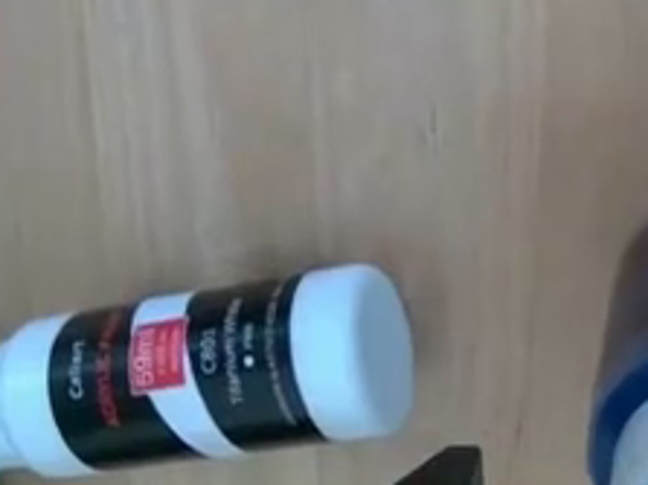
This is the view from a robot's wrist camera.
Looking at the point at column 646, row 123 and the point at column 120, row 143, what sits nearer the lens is the point at column 646, row 123.
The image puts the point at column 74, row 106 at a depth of 0.21 m.
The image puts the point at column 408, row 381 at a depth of 0.19 m.
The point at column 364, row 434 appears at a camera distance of 0.18 m.
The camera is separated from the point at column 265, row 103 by 0.20 m.
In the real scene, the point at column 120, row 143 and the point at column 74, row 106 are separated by 0.01 m, point to point.
